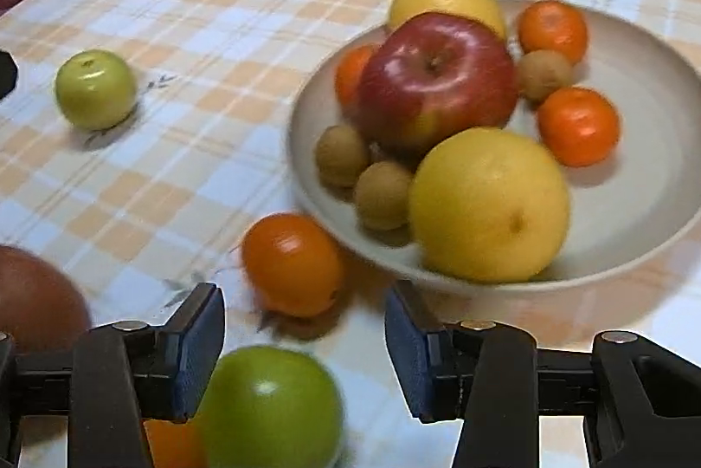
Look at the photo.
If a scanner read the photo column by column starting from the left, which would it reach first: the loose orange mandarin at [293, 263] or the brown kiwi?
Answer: the brown kiwi
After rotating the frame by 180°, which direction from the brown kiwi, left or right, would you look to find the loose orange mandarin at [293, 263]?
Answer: left
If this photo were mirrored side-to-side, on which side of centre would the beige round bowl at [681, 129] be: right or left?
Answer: left
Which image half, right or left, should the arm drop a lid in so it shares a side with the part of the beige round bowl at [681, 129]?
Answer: right
